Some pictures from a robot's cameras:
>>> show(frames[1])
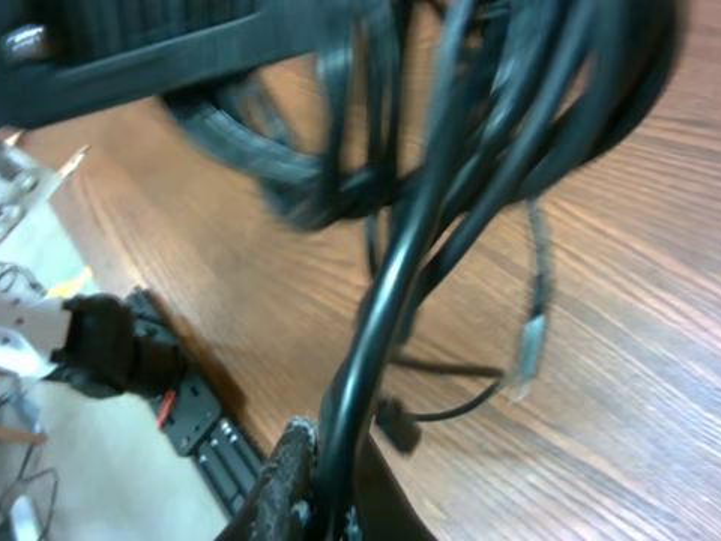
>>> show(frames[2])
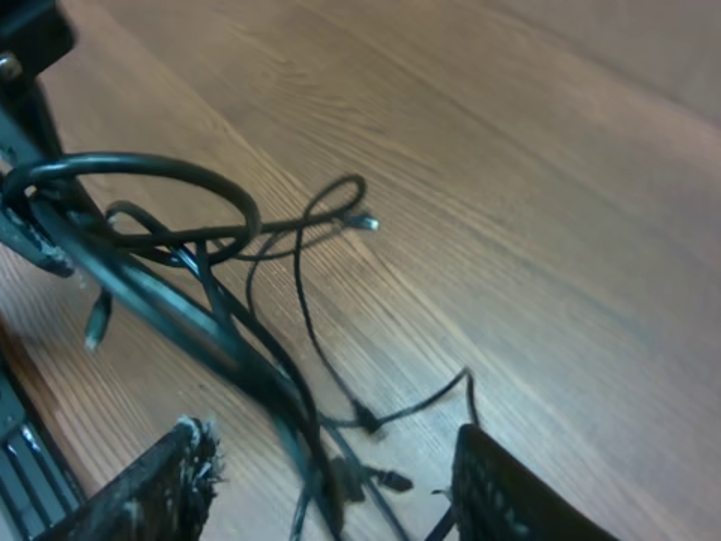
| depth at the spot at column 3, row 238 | 105 mm |
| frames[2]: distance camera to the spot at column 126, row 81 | 667 mm |
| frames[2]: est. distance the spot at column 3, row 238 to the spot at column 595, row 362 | 470 mm |
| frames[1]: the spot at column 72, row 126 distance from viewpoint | 875 mm |
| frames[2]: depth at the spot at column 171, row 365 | 490 mm |
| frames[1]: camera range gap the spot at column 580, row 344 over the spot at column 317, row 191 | 301 mm |
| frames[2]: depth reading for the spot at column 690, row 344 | 458 mm |
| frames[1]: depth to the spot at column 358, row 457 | 77 mm |
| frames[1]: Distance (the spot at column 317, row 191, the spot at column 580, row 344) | 361 mm |
